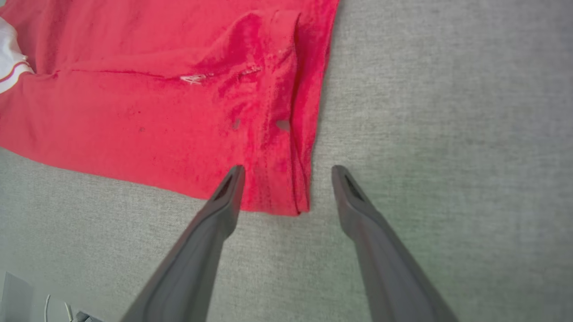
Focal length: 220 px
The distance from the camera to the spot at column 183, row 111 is 14.2 cm.
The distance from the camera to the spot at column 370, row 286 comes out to 6.6 cm.
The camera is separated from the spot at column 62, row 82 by 17.6 cm.
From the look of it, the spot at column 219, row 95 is 13.3 cm from the camera.
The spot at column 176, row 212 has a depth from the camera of 14.4 cm.
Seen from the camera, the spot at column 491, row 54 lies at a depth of 10.2 cm.
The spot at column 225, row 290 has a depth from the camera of 13.4 cm.
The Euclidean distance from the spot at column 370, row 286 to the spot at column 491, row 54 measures 12.2 cm.
